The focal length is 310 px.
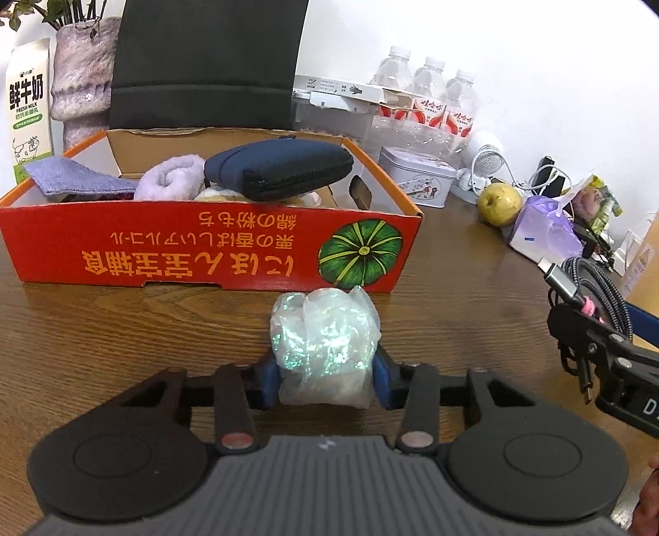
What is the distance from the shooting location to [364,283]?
0.226 m

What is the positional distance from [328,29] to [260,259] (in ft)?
1.337

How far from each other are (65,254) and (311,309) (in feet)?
0.600

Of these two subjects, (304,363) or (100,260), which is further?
(100,260)

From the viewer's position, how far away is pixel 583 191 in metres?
0.489

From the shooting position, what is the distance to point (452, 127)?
434mm

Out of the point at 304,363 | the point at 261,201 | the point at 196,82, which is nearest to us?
the point at 304,363

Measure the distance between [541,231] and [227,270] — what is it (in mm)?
383

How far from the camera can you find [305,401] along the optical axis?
4.71 inches

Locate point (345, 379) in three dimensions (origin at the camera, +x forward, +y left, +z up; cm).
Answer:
(11.7, -0.7, -4.2)

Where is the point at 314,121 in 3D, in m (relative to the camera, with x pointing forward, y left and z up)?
(0.368, 0.018, 0.201)

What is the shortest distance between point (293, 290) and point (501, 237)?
0.340m

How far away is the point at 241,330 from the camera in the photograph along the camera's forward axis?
0.604ft

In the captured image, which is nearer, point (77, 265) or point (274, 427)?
point (274, 427)

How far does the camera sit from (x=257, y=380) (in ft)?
0.320

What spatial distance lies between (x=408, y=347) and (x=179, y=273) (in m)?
0.162

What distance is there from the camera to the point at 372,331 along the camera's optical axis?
0.128 metres

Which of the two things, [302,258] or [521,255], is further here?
[521,255]

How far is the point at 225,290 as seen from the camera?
0.208m

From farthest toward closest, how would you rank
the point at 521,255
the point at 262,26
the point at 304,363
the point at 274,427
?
the point at 521,255 > the point at 262,26 > the point at 274,427 > the point at 304,363

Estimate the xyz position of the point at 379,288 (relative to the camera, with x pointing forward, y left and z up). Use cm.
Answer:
(23.4, -4.0, -1.1)

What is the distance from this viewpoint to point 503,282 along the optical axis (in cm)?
29.4

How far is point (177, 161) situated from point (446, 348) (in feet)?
0.877
